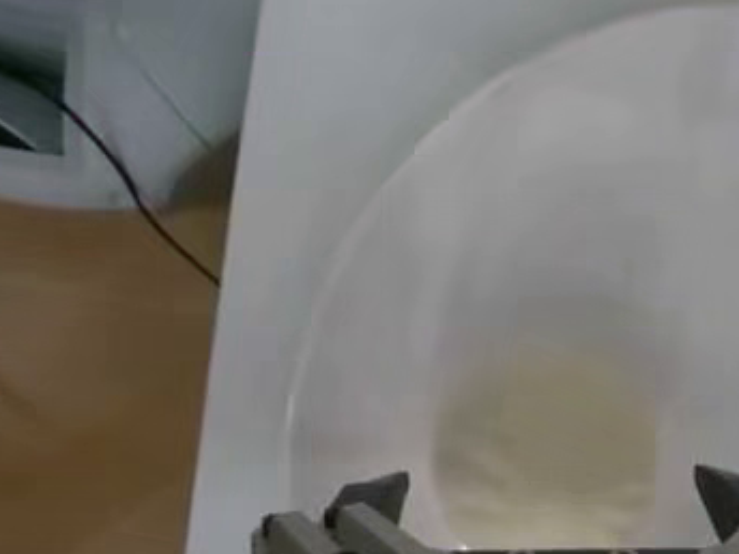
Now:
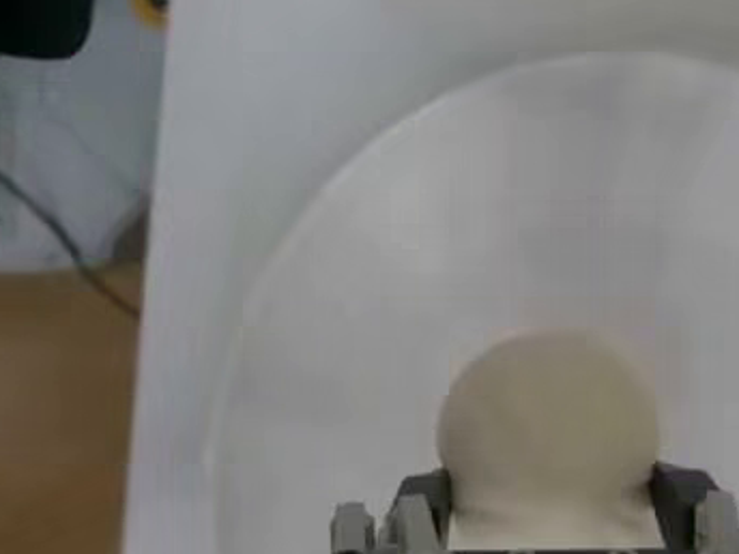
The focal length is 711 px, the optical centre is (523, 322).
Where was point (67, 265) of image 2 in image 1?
[128, 205]
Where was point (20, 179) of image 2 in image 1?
[87, 115]
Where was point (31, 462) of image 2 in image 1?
[83, 397]
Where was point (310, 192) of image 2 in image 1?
[406, 139]
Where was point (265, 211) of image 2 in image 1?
[357, 157]
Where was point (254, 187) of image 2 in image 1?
[348, 131]
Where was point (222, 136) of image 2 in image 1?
[317, 73]
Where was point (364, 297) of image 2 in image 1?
[458, 255]
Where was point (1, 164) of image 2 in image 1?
[68, 97]
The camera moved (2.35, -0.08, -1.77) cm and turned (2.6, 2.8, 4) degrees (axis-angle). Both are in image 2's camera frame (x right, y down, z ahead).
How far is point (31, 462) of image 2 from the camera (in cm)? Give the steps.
In image 1: (83, 397)
Lens distortion: small
Without the rotation = (83, 397) rotated by (-2.6, -2.8, -4) degrees = (38, 466)
Parallax in x = 38 − 31 = 7 px, too small to triangulate
Depth ≈ 94.8 cm
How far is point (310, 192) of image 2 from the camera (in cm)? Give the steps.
In image 1: (406, 139)
Lens distortion: small
Without the rotation = (406, 139) rotated by (-2.6, -2.8, -4) degrees = (360, 181)
Parallax in x = 360 − 310 = 50 px
Pixels from centre = 360 − 523 = -163 px
Depth = (focal length × move right − pixels from centre × move ahead) ÷ parallax = (711 × 2.35 − (-163) × (-1.77)) ÷ 50 = (1670.85 − 288.51) ÷ 50 = 1382.34 ÷ 50 = 27.6 cm
